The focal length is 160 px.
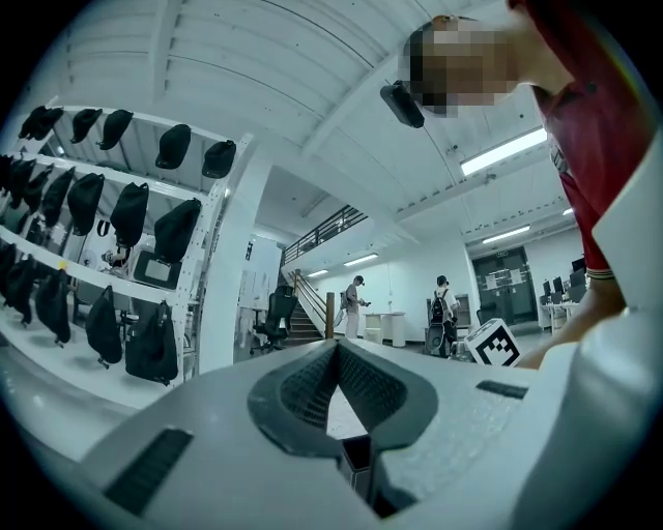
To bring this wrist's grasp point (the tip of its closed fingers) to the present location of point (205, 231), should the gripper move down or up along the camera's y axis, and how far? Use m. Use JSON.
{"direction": "up", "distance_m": 0.190}

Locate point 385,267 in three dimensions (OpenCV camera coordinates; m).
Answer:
(1.442, 0.085, 4.088)

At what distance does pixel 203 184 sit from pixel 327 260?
418.6 centimetres

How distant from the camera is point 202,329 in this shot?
75.1 centimetres

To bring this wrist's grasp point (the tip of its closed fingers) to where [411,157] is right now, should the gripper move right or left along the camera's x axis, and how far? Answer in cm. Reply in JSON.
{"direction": "right", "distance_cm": 102.1}

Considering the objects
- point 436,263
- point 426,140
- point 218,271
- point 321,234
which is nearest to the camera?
point 218,271

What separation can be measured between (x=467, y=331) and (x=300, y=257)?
15.871 ft

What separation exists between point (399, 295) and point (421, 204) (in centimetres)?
216.9

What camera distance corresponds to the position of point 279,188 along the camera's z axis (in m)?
4.614

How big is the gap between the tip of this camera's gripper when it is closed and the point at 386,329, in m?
3.942

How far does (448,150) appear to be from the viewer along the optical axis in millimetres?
1457

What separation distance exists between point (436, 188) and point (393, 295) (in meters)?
2.585

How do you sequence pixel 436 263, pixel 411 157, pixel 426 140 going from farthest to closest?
pixel 436 263
pixel 411 157
pixel 426 140

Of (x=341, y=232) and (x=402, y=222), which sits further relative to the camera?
(x=341, y=232)

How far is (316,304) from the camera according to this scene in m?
4.124

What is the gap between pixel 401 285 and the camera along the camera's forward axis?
3.639 metres

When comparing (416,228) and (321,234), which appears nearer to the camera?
(416,228)

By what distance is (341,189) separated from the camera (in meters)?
2.045

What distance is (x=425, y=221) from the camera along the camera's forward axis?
2.958m

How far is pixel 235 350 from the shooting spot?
83.76 inches

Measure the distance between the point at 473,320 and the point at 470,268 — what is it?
3.985 feet

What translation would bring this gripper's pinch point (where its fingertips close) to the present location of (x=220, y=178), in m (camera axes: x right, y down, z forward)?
(-0.542, -0.463, 0.485)

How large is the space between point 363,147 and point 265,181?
1223mm

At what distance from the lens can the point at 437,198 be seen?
2.199 m

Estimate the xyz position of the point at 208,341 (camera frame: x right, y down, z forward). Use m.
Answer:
(-0.773, 0.481, 0.770)

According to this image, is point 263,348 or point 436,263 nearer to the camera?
point 263,348

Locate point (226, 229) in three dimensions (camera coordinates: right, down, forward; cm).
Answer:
(-76.0, -25.3, 98.4)
